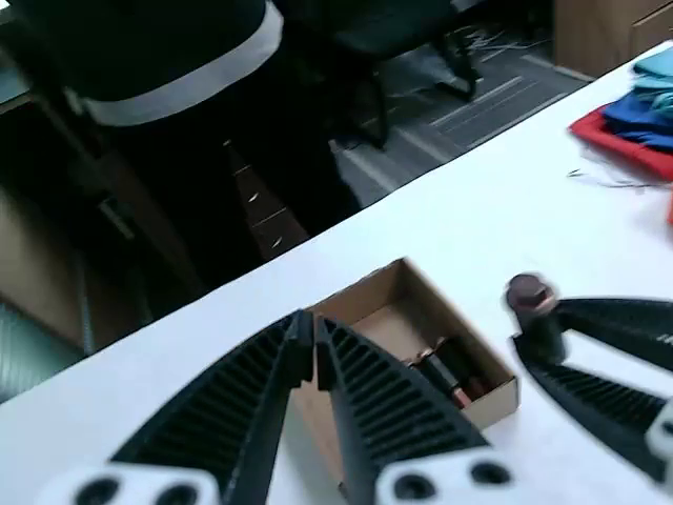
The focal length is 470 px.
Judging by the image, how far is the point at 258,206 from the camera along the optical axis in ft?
5.642

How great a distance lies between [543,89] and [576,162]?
1854mm

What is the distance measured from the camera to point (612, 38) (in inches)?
78.45

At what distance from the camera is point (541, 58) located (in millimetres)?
2406

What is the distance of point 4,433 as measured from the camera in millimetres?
514

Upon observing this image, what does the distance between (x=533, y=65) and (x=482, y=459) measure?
266.9cm

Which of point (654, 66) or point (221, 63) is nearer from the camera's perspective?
point (654, 66)

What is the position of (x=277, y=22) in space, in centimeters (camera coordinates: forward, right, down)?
(82.7, -10.3, -39.9)

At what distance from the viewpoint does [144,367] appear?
531 mm

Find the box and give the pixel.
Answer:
(395, 301)

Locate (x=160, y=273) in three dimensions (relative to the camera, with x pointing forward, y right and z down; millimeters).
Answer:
(2047, -759, 87)

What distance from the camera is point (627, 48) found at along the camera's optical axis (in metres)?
1.960

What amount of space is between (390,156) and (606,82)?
57.02 inches

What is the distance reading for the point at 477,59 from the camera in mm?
2561

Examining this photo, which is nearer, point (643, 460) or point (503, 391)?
point (643, 460)

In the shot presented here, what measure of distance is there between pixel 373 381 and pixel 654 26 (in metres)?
2.462

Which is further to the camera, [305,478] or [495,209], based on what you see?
[495,209]

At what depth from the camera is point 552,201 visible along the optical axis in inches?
21.45
